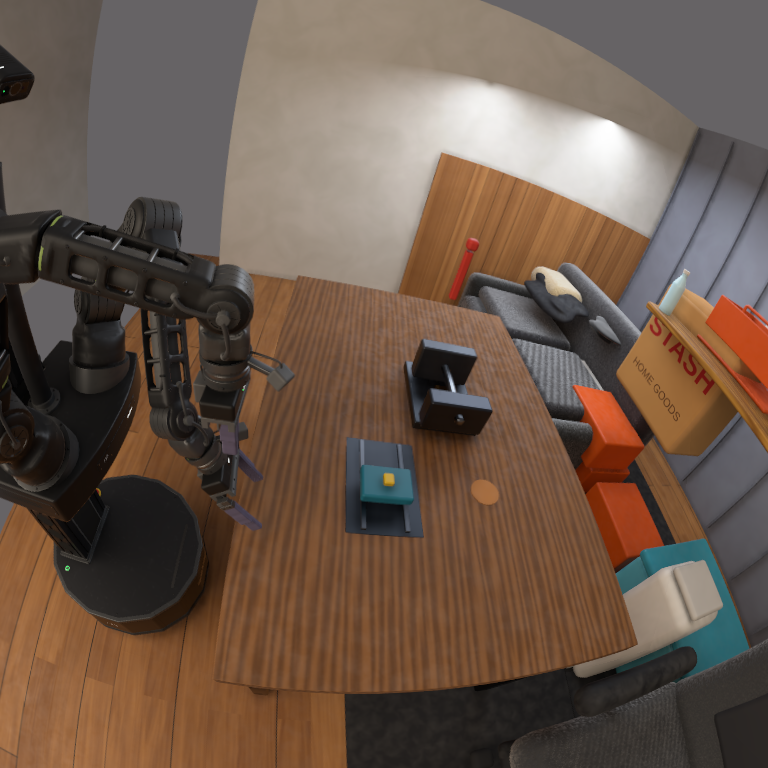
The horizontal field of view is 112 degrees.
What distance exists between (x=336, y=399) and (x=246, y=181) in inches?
95.93

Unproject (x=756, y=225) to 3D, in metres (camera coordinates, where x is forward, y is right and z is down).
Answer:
(1.843, 2.828, -1.203)

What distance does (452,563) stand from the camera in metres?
0.80

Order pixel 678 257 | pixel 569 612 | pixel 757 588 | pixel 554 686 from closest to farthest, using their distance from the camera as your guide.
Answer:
pixel 569 612, pixel 554 686, pixel 757 588, pixel 678 257

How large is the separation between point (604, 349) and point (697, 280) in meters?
1.28

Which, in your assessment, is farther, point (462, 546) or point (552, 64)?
point (552, 64)

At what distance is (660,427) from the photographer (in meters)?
1.46

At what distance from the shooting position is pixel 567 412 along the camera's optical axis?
208.4cm

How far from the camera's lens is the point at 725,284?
2197 mm

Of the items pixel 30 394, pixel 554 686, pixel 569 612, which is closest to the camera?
pixel 30 394

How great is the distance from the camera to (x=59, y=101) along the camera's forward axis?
70.97 inches

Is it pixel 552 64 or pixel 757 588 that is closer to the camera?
pixel 757 588

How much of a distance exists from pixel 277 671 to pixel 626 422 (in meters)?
2.30

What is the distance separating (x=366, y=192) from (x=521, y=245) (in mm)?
1384

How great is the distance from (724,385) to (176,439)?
161.4 centimetres

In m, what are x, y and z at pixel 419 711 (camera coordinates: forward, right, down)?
(1.092, 0.131, 1.208)

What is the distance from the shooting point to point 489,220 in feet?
9.68

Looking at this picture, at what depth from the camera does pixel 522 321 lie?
2789mm

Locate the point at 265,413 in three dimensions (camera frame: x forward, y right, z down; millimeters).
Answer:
(996, -311, 77)

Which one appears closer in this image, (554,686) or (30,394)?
(30,394)

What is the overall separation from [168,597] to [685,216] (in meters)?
4.36

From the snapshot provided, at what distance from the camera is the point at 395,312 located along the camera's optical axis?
1.58 meters

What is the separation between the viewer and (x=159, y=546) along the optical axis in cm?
112.1
